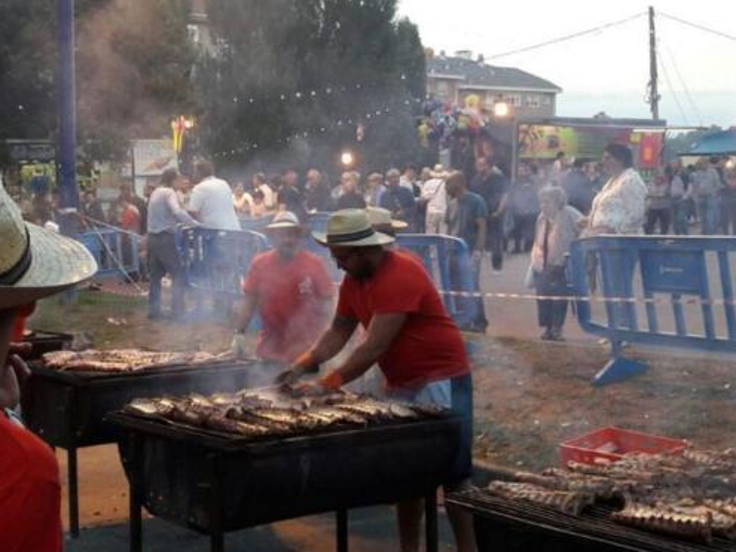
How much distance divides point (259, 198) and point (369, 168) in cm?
2449

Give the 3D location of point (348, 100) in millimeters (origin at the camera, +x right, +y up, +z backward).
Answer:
(-814, 7348, -50079)

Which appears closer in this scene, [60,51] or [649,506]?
[649,506]

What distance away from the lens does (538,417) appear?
9429 mm

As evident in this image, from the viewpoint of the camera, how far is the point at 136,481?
237 inches

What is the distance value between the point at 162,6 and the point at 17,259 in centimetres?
3279

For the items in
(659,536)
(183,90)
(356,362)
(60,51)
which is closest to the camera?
(659,536)

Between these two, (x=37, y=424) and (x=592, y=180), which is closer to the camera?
(x=37, y=424)

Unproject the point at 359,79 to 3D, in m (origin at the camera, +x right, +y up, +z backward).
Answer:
(-0.38, 8.19, -49.94)

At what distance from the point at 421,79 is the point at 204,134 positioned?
9.60 metres

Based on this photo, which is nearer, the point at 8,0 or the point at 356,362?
the point at 356,362

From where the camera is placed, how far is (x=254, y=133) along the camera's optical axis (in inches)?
1972

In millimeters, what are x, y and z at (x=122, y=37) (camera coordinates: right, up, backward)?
(-6768, 6594, -32391)

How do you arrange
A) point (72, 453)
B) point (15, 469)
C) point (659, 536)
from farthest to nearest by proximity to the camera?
point (72, 453) → point (659, 536) → point (15, 469)

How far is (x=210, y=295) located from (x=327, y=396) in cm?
924

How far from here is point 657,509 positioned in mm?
4175

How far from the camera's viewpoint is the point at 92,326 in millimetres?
15021

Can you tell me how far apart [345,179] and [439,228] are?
65.4 inches

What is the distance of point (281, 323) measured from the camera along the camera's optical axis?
817 centimetres

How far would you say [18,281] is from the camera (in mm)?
1985

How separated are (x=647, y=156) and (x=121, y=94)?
46.0 feet

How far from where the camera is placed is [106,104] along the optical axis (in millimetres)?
31486

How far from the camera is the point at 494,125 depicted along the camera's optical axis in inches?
1295
